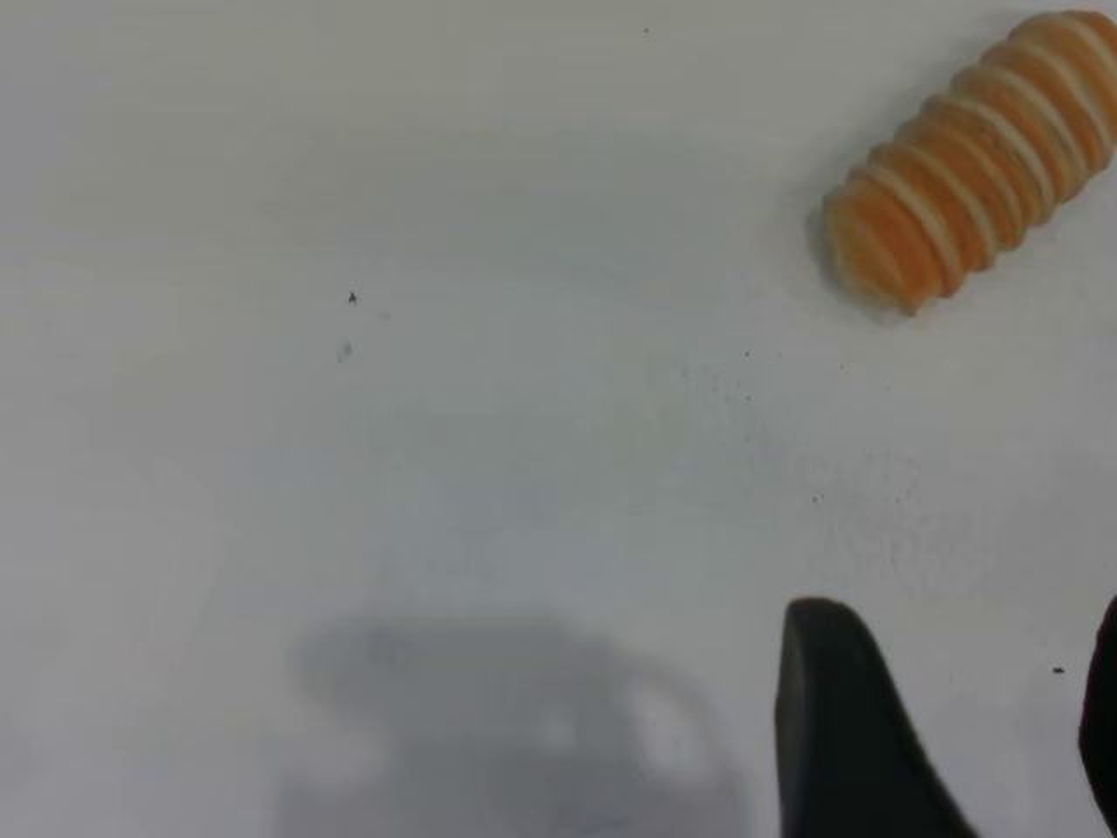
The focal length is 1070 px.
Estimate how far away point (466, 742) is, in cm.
37.9
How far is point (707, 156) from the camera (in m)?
0.43
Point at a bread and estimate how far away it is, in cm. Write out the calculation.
Pixel: (1006, 147)
Opposite edges: (931, 98), (1041, 222)
Apparent size = √((1041 - 931)² + (222 - 98)²) = 166 px
Real size ≈ 6.2 cm
Distance from the camera = focal length · real size / apparent size = 1070 · 6.2 / 166 = 40.0 cm
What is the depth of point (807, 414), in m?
0.41
